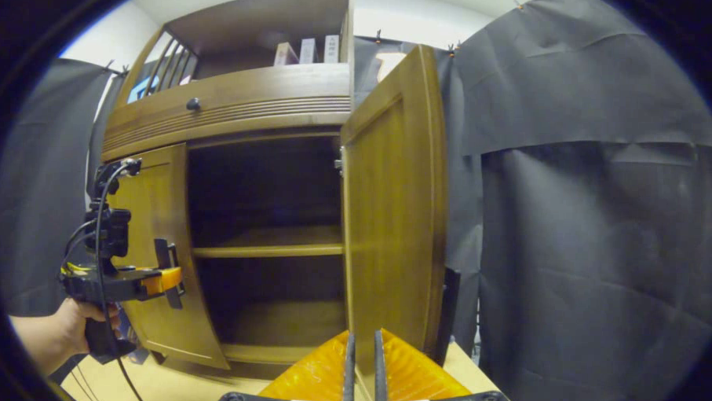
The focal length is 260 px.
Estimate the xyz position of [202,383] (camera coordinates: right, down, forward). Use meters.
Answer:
(-0.409, 0.503, 0.386)

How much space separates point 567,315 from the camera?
0.427 metres

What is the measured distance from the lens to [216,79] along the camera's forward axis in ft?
1.244

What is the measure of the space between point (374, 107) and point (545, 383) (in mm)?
904

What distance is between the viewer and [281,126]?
38.5 cm

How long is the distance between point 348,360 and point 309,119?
385mm

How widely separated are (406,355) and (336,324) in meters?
0.599

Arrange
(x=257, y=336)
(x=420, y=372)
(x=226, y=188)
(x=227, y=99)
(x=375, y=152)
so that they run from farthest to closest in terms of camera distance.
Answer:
(x=226, y=188) → (x=257, y=336) → (x=227, y=99) → (x=375, y=152) → (x=420, y=372)

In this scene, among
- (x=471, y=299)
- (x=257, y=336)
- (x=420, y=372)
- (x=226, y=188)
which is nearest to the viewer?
(x=420, y=372)

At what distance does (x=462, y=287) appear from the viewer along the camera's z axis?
102.8 centimetres

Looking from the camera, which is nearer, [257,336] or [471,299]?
[257,336]

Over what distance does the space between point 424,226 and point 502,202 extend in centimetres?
84.1

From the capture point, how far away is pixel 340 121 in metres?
0.398

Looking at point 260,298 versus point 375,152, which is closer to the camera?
point 375,152

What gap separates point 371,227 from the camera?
26.5cm

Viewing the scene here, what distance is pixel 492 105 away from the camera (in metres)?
0.807

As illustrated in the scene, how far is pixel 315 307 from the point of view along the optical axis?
0.716m

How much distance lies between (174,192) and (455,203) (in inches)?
40.69

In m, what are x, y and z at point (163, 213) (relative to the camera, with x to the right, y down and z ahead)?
(-0.353, 0.011, 0.365)

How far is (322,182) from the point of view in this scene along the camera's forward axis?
0.716 meters

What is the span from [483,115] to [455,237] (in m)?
0.613

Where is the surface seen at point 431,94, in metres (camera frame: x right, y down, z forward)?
(0.045, -0.075, 0.139)

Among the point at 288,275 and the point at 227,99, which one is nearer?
the point at 227,99
